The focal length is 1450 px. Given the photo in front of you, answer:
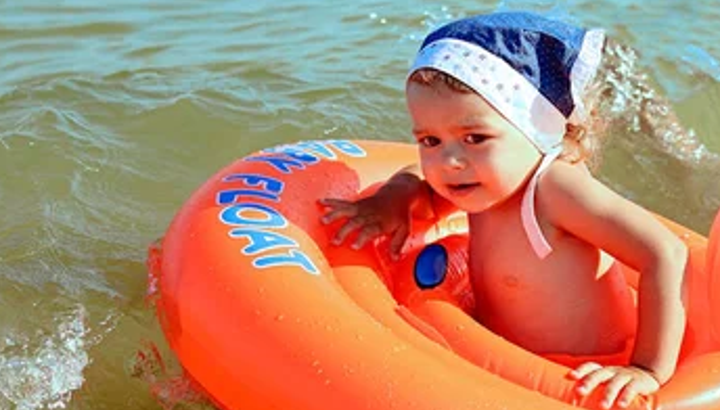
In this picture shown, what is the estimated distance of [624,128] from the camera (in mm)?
6697

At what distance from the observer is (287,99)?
6.54 meters

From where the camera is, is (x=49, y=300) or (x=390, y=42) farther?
(x=390, y=42)

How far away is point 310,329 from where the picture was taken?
3328 mm

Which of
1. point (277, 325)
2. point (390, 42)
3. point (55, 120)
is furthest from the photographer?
point (390, 42)

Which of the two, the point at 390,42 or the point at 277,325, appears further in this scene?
the point at 390,42

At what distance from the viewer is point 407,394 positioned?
3.18 meters

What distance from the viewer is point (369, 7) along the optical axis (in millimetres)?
8031

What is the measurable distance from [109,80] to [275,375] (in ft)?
11.7

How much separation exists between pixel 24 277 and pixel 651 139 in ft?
10.3

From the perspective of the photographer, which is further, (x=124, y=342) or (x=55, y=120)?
(x=55, y=120)

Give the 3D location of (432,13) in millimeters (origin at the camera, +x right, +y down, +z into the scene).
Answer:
(398, -1053, 8005)

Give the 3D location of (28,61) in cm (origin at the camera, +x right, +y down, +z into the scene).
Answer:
(-157, -68, 692)

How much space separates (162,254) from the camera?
392cm

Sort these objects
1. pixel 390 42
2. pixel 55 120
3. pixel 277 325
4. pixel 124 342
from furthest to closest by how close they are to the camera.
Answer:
pixel 390 42, pixel 55 120, pixel 124 342, pixel 277 325

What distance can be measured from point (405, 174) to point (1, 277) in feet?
4.91

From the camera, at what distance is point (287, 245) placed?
11.9ft

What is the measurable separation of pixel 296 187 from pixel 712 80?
4.03 m

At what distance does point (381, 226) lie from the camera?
3.87 m

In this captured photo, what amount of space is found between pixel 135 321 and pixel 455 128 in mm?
1497

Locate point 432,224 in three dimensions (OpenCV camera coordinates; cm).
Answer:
(20, 6, 406)

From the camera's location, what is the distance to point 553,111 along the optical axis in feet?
11.5

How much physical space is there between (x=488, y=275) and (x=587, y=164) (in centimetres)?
52
